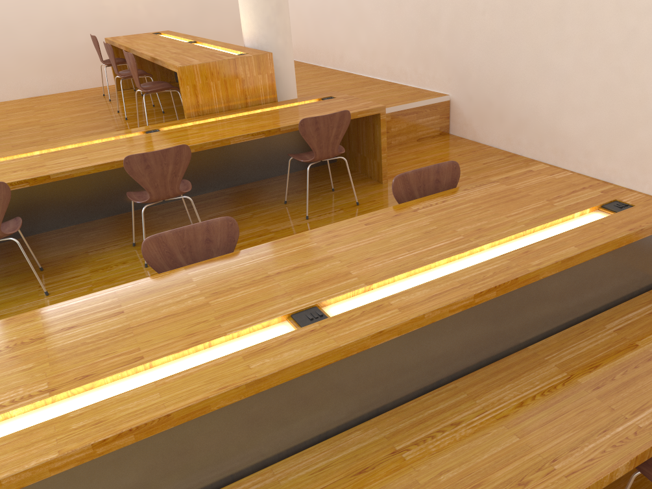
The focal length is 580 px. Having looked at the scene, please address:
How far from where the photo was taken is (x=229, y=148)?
456 centimetres

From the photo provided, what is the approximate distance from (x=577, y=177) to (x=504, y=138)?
96.3 inches

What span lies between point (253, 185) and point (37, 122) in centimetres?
257

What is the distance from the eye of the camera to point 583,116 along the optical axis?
4.23m

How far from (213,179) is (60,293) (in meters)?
1.65

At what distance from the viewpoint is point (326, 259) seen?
2.11 meters

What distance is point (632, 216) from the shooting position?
2248 mm

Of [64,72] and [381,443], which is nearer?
[381,443]

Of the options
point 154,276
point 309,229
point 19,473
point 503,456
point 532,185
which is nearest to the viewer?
point 19,473

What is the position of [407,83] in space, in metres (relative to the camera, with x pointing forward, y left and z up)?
(6.02, -0.85, 1.69)

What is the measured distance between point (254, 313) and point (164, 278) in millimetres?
447

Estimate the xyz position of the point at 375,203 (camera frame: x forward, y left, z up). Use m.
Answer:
(4.15, -0.36, 0.30)

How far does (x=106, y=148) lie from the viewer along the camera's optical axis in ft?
12.3

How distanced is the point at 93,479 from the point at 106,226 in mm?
2995

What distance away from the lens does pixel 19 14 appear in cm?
667

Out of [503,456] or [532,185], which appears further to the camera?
[532,185]

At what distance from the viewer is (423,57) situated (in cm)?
568

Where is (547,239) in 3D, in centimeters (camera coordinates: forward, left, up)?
(212, -82, 2)

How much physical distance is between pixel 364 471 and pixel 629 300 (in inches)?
53.1

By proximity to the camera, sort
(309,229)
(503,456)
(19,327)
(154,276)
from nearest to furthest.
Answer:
(503,456)
(19,327)
(154,276)
(309,229)

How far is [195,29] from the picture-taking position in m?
7.66

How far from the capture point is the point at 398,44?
5.98 m

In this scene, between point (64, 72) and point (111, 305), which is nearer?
point (111, 305)
